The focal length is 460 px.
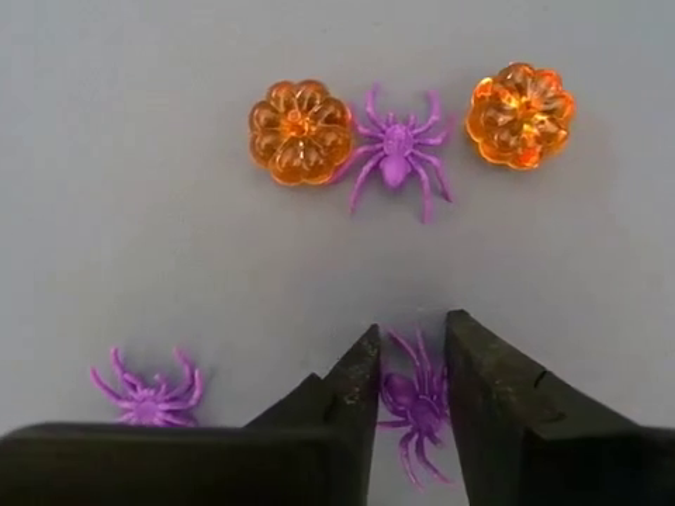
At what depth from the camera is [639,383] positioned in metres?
0.10

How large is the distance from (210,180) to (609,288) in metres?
0.10

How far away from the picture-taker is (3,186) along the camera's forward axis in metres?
0.11

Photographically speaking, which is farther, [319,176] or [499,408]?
[319,176]

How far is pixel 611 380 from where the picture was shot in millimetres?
104

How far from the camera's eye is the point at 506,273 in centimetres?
10.4

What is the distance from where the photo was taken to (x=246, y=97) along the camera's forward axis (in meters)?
0.11

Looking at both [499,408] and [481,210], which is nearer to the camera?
[499,408]

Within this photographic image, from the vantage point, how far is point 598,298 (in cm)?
10.3

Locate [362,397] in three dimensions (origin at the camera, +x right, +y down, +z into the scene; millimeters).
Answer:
(4, 21, 66)

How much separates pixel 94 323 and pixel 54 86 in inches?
2.23

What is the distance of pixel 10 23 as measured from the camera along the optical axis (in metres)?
0.11

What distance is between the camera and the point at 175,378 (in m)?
0.11

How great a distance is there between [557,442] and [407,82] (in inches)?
3.23

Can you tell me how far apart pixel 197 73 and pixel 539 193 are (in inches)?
3.30

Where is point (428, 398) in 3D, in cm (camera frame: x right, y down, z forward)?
(2.1, 3.4, 10.4)

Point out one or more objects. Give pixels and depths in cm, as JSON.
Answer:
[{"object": "purple spider", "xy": [414, 401], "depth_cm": 10.5}]
